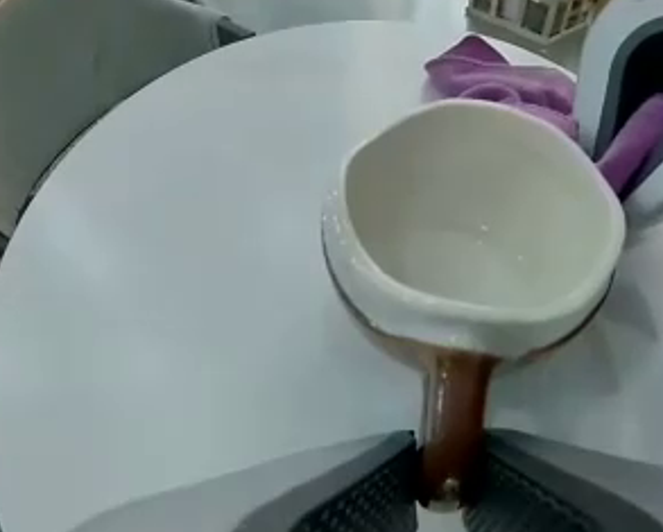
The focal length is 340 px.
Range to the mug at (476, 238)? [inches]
4.8 in
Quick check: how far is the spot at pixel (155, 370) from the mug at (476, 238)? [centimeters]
16.7 cm
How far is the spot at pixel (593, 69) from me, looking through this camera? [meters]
0.111 m
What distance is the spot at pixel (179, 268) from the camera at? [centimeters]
19.8 cm
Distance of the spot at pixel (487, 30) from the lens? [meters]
1.583 m
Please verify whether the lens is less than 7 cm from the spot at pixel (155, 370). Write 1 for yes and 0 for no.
0
